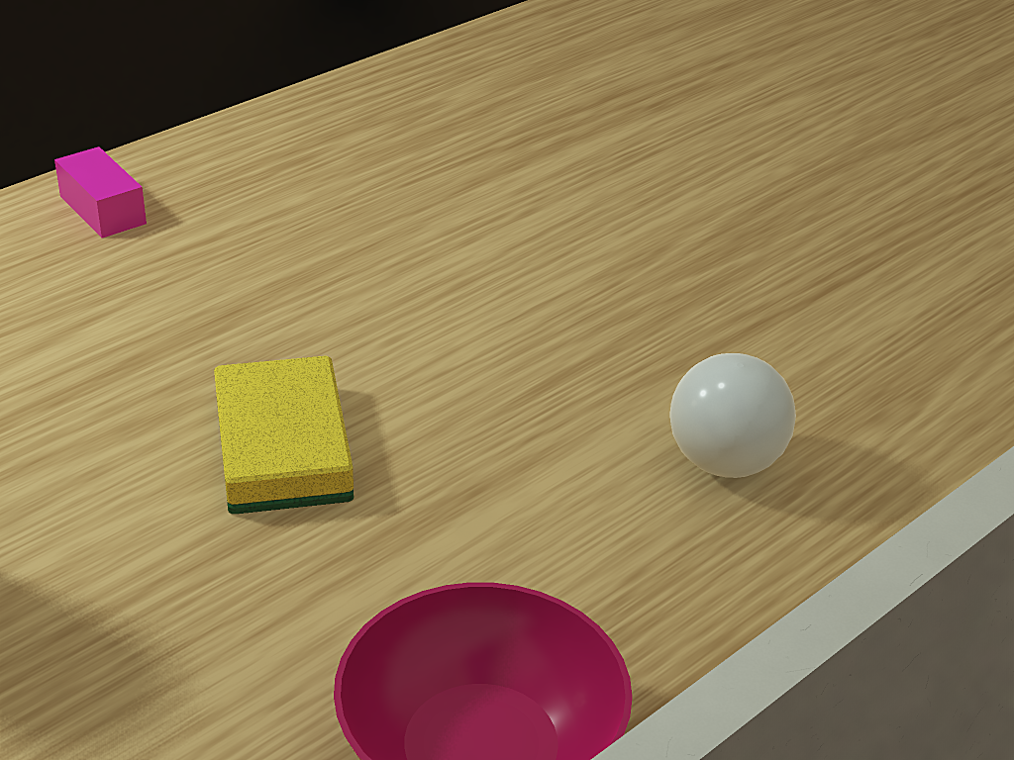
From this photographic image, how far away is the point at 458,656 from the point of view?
2.453 feet

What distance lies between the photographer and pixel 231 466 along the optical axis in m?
0.831

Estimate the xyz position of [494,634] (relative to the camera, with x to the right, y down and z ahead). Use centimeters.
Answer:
(-0.6, 11.8, 75.0)

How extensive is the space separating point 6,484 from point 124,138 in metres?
1.672

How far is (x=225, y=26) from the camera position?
275.8 centimetres

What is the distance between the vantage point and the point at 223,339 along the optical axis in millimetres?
960

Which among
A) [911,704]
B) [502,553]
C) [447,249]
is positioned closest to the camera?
[911,704]

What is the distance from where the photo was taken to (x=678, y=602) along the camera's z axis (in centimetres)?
79.8

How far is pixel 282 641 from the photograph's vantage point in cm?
76.8

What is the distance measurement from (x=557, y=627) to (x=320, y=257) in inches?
14.90

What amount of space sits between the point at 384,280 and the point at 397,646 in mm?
336

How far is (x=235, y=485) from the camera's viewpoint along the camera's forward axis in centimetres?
82.5

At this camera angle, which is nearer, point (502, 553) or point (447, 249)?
point (502, 553)

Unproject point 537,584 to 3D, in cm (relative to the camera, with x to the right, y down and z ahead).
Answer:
(1.5, 10.2, 80.5)

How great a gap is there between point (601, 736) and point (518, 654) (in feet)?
0.214

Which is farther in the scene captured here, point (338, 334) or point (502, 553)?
point (338, 334)

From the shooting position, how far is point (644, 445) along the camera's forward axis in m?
0.894
